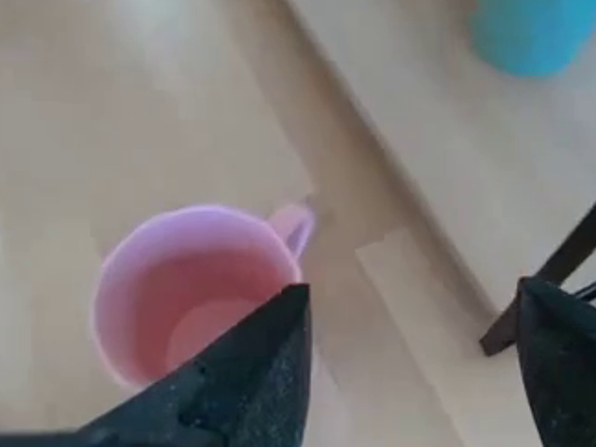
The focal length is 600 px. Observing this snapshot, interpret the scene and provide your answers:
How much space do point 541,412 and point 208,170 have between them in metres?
0.331

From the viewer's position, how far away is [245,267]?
0.313m

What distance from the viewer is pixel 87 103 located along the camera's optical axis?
0.433 metres

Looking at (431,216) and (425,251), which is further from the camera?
(425,251)

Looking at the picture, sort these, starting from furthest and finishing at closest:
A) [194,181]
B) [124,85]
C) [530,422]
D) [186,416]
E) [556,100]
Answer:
[124,85] > [194,181] > [556,100] > [530,422] > [186,416]

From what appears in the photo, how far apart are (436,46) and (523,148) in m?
0.093

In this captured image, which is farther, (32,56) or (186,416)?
(32,56)

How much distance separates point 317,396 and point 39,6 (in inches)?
14.51

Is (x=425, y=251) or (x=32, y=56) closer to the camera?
(x=425, y=251)

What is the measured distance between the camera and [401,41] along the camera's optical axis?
0.391m

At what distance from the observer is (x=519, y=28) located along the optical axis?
13.41 inches

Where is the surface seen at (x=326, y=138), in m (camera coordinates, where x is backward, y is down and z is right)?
(-0.409, -0.058, 0.020)

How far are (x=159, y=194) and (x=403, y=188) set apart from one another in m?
0.157

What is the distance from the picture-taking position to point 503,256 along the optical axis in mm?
314

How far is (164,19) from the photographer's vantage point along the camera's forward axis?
0.471 meters

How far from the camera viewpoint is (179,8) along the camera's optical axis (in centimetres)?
47.6

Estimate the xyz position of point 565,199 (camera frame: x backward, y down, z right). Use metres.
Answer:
(-0.328, -0.014, 0.152)

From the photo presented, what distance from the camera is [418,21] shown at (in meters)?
0.400

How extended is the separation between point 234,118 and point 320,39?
80 mm

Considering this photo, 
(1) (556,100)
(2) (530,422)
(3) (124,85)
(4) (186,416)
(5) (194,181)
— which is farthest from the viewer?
(3) (124,85)

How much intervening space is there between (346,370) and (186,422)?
0.925ft

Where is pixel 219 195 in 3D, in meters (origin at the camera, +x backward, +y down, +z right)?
(-0.392, -0.018, -0.049)

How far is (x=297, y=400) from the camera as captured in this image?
0.303ft
